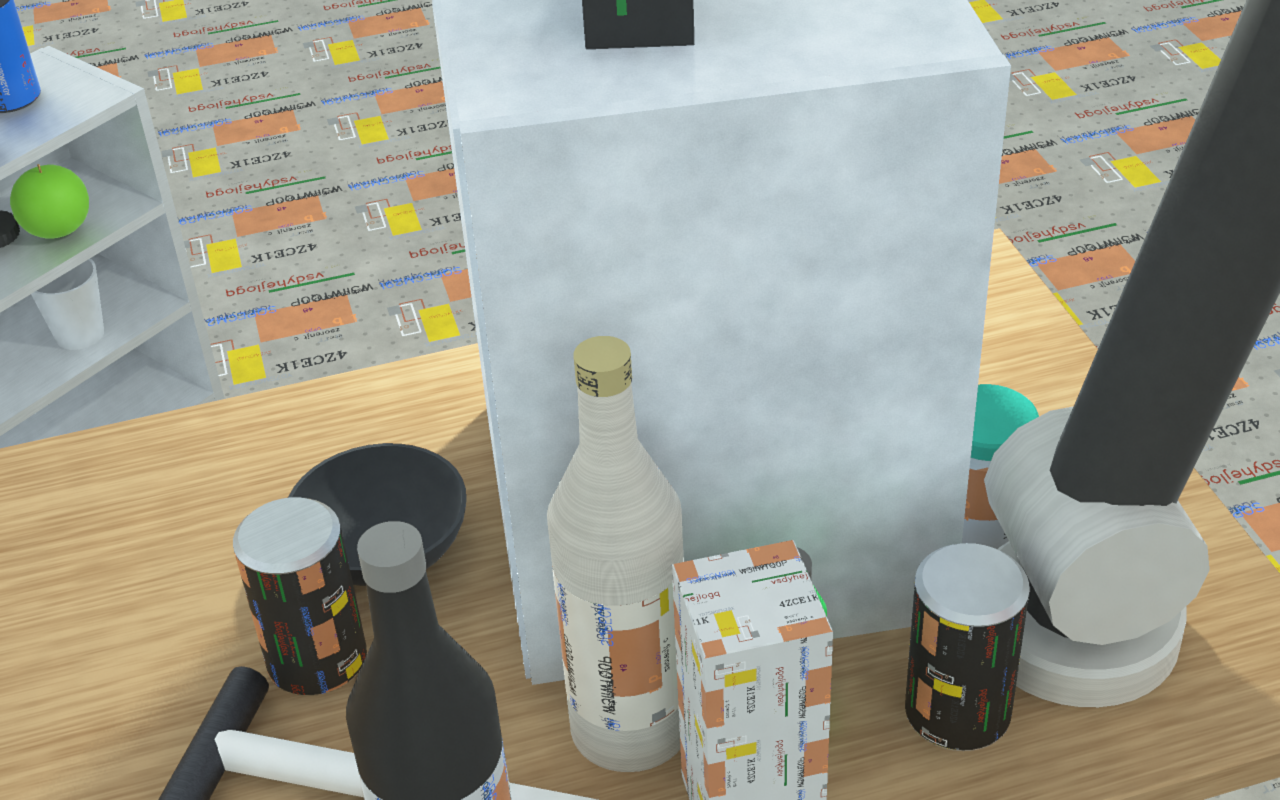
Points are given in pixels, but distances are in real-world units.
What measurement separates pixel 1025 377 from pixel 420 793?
0.66 m

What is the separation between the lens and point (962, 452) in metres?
1.07

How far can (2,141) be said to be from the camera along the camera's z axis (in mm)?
1832

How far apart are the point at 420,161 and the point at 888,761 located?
7.128ft

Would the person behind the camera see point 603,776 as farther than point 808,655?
Yes

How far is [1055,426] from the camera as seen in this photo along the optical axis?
108.9 cm

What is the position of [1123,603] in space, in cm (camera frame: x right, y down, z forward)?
(29.0, 12.2, 105.9)

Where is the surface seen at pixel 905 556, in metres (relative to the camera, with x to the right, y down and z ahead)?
(0.169, 0.099, 1.121)

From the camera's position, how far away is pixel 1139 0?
11.185ft

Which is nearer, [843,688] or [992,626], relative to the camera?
[992,626]

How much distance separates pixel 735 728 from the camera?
95.1cm

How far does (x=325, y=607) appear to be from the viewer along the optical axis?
1.10m

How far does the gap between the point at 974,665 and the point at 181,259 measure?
128.3 centimetres

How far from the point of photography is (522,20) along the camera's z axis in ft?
3.15

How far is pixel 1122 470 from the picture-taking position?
3.342ft

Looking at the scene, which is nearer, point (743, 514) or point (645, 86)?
point (645, 86)

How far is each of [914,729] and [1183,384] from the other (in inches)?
10.89

